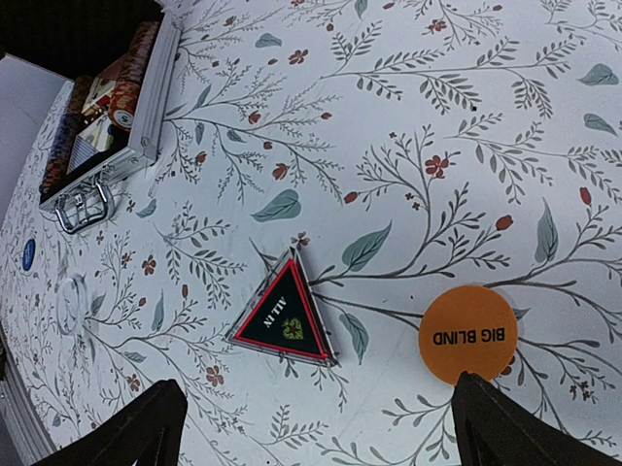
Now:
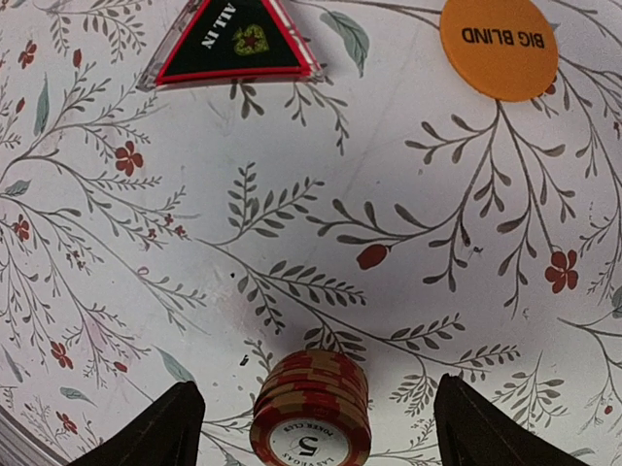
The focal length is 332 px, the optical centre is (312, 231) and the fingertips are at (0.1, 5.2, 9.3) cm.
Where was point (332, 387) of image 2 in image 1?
out of view
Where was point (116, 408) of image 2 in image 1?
out of view
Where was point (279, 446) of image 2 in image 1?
out of view
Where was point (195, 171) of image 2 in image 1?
[254, 398]
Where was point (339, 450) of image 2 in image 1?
out of view
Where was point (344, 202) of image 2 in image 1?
[339, 439]
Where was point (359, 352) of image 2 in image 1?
out of view
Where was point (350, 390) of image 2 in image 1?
out of view
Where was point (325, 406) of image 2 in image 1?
out of view
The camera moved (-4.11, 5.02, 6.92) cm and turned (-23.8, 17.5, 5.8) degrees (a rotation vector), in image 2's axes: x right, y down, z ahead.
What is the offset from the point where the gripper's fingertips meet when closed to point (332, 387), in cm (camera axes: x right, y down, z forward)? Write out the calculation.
In image 1: out of view, so can't triangulate
Estimated depth ~ 9.7 cm
Right of the camera ~ 0.6 cm
Down from the camera ~ 4.9 cm
From the fingertips = (right, down, depth) - fingertips = (0.6, 4.9, 9.7) - (0.1, 5.2, 9.3) = (0.5, -0.3, 0.4) cm
Between the fingers? yes
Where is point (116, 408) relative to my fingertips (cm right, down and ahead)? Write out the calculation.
In image 1: out of view, so can't triangulate
Estimated depth ~ 14.2 cm
Right of the camera ~ -10.8 cm
Down from the camera ~ 9.7 cm
From the fingertips = (right, down, depth) - fingertips = (-10.8, 9.7, 14.2) - (0.1, 5.2, 9.3) = (-10.9, 4.5, 4.9) cm
Between the fingers? no
